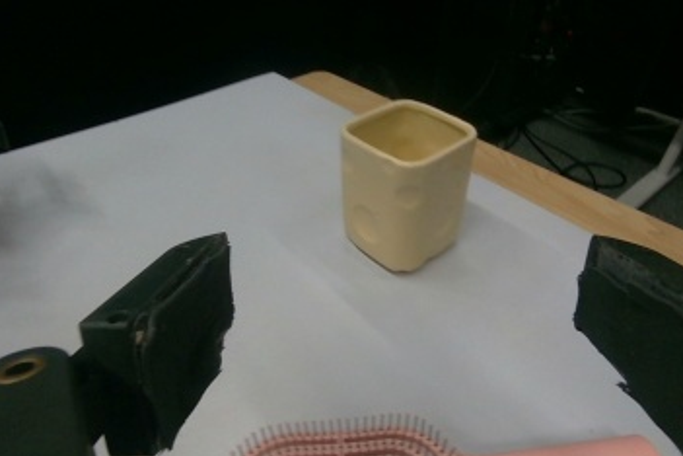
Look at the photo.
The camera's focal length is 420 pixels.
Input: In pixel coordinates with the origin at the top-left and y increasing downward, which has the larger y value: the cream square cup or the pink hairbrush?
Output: the pink hairbrush
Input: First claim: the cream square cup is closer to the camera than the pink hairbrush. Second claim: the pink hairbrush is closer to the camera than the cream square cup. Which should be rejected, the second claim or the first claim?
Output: the first claim
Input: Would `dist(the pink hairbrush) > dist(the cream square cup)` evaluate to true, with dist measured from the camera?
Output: no
